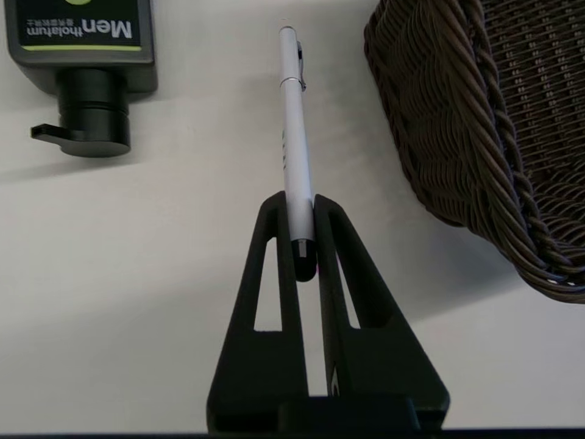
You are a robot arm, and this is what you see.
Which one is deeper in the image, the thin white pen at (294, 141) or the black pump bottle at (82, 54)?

the black pump bottle

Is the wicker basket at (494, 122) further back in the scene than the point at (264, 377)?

yes

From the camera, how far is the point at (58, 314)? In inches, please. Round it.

8 in

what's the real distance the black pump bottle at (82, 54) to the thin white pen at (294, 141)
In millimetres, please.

112 mm

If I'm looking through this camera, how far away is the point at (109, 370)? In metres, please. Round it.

0.20 m

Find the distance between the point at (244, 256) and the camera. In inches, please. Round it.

9 in

